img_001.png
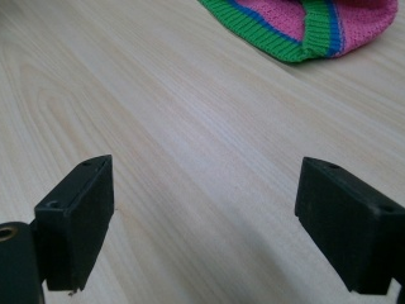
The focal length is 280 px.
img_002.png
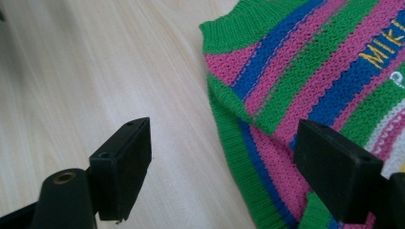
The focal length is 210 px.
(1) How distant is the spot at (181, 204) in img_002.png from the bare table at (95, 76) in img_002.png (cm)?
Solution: 14 cm.
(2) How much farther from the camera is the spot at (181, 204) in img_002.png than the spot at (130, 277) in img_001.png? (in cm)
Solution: 4 cm.
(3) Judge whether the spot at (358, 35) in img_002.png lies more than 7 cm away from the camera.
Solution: Yes.
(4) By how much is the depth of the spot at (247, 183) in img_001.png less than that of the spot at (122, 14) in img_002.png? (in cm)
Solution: 5 cm.
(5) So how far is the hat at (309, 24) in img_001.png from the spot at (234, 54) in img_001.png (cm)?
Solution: 5 cm.
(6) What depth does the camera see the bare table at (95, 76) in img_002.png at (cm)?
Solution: 19 cm.
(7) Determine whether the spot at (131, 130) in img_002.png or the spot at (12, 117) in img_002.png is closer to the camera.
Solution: The spot at (131, 130) in img_002.png.
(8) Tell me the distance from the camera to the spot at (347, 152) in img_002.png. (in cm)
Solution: 7 cm.
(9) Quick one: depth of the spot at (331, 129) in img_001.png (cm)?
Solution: 16 cm.
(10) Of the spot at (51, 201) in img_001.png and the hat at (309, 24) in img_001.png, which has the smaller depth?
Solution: The spot at (51, 201) in img_001.png.
